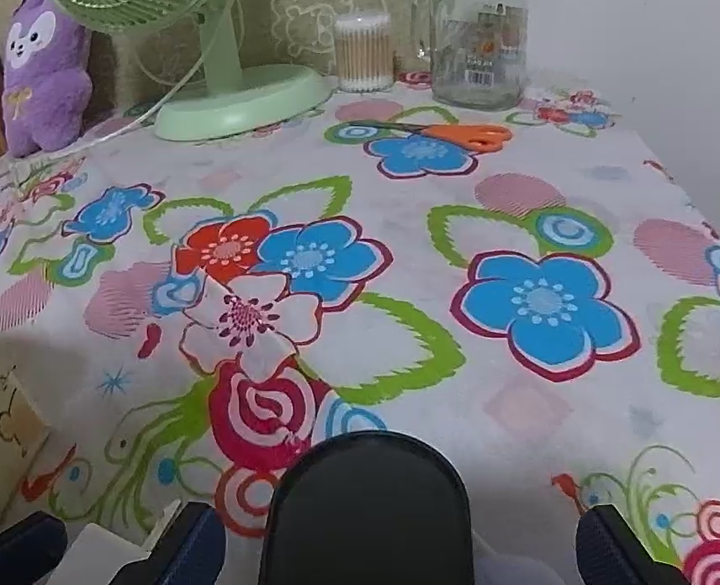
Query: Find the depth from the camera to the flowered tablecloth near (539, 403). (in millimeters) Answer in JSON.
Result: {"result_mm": 171}
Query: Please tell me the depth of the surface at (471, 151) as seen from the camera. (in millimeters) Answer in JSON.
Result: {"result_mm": 343}
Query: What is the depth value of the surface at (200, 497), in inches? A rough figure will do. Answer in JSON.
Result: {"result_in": 6}
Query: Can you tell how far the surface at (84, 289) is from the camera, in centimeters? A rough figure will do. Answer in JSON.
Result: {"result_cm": 26}
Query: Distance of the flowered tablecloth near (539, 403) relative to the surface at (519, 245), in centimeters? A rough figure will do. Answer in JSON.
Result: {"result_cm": 10}
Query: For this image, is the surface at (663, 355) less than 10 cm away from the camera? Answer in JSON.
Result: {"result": false}
